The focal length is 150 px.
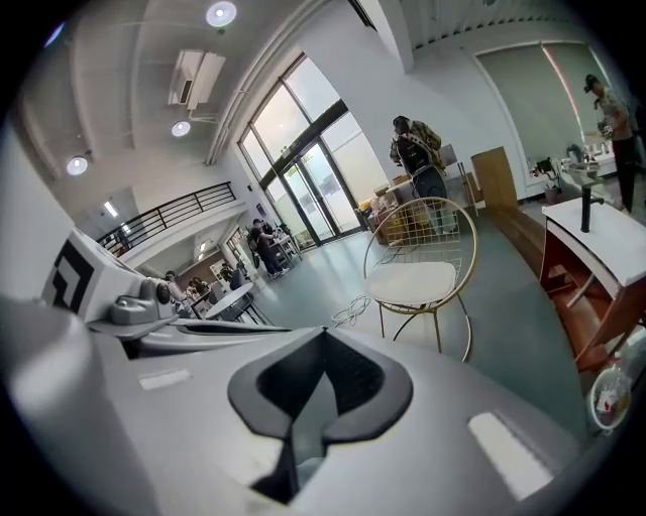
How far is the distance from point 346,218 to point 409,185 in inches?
68.72

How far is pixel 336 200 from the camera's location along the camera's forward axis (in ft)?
11.43

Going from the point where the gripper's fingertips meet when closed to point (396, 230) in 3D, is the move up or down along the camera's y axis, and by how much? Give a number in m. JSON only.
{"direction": "up", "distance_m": 0.419}

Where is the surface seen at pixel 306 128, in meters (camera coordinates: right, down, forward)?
(-0.443, -2.899, 2.885)

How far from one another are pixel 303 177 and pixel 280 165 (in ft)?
2.68

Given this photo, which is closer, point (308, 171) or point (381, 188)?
point (381, 188)

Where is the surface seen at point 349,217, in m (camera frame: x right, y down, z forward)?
(0.569, -0.908, 3.544)

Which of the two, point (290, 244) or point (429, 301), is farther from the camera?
point (290, 244)

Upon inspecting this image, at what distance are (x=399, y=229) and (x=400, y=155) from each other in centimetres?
101.6

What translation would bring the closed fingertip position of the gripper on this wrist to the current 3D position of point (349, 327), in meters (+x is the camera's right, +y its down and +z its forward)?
(0.198, 0.522, 1.042)

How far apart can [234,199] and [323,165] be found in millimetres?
3752

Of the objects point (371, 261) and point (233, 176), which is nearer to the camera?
point (371, 261)

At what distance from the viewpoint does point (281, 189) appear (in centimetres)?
419.1

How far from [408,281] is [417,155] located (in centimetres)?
147.4

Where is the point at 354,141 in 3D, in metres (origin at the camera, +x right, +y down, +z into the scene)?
(0.574, -2.257, 2.594)

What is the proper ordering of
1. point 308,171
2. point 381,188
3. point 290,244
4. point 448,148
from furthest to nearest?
point 290,244 > point 308,171 > point 381,188 > point 448,148

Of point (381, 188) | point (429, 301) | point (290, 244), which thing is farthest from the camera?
point (290, 244)

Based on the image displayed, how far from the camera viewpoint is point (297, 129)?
300.2 cm

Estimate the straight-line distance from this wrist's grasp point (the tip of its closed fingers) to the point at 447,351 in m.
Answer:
0.91

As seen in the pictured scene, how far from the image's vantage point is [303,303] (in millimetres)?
1878

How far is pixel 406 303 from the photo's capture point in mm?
479

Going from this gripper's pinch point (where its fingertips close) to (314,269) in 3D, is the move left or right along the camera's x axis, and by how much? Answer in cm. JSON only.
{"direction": "left", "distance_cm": 20.7}

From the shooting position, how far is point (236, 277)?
1.65 metres

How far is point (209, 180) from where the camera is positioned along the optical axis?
4.32 metres

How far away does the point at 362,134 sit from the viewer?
243.7 cm

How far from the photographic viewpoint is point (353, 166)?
2.88 m

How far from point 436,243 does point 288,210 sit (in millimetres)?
3968
